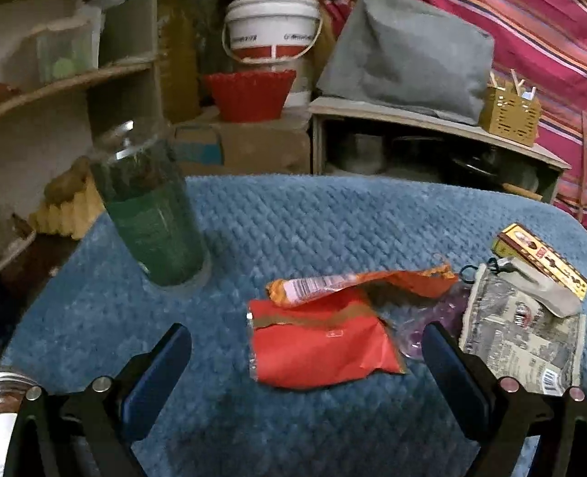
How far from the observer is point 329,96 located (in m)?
0.795

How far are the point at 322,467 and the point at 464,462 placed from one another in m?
0.079

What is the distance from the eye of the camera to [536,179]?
23.28 inches

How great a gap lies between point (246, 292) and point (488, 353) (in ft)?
0.573

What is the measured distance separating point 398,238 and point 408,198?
2.76 inches

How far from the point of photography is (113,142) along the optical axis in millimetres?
131

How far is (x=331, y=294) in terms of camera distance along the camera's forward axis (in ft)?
0.541

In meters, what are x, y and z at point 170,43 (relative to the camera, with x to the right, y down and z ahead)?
(-0.334, -0.521, 0.569)

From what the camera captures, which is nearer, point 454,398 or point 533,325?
point 454,398

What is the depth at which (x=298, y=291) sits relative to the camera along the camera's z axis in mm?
159

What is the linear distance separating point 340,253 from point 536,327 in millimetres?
173

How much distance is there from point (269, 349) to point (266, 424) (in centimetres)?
4.5

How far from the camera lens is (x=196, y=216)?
0.280 meters

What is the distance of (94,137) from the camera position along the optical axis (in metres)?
0.606

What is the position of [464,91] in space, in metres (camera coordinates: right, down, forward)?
(0.441, -0.390, 0.567)

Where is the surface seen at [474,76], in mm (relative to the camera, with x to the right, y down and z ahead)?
(466, -431, 536)

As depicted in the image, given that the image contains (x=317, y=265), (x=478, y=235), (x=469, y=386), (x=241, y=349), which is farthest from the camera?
(x=478, y=235)

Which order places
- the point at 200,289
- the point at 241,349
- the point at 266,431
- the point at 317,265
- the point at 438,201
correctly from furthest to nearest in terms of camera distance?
the point at 438,201 > the point at 317,265 > the point at 200,289 > the point at 241,349 > the point at 266,431

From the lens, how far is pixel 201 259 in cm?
21.0

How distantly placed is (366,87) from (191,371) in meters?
0.821

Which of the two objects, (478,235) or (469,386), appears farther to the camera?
(478,235)

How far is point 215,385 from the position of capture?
0.474 ft

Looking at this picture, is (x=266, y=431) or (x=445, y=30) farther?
(x=445, y=30)
